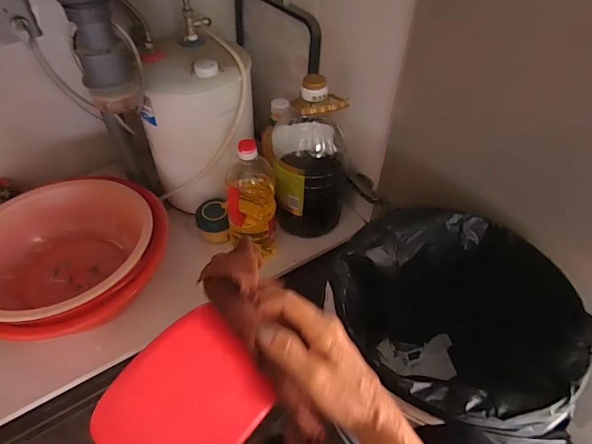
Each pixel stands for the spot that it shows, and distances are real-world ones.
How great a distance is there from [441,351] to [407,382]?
29.7cm

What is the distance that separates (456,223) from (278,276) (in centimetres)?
40.5

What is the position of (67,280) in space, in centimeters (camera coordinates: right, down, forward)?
(-44.0, 11.1, 74.8)

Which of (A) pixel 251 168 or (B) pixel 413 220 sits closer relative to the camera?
(B) pixel 413 220

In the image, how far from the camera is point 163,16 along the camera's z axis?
2.905 ft

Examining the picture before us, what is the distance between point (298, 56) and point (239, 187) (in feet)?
1.057

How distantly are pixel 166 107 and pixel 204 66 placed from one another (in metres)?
0.105

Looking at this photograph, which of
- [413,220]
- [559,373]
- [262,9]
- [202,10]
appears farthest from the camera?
[202,10]

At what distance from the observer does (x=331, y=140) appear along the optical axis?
75.3 cm

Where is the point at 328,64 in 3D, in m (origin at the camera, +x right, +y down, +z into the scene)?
(0.063, -0.321, 0.814)

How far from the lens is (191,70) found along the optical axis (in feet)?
2.422

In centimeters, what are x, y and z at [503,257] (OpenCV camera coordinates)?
(27.9, 4.7, 57.1)

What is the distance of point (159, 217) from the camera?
740mm

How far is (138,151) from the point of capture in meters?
0.923

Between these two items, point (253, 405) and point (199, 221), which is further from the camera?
point (199, 221)

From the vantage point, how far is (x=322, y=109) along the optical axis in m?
0.676

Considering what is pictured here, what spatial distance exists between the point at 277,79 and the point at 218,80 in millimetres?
207

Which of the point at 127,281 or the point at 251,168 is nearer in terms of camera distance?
the point at 127,281

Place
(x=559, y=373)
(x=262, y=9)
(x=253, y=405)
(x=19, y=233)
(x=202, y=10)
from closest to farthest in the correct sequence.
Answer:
(x=253, y=405)
(x=559, y=373)
(x=19, y=233)
(x=262, y=9)
(x=202, y=10)

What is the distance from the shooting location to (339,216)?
914mm

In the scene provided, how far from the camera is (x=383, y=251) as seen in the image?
56.0 centimetres

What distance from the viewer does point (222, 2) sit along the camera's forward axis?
3.202 ft

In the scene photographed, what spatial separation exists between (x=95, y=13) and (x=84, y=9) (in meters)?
0.014
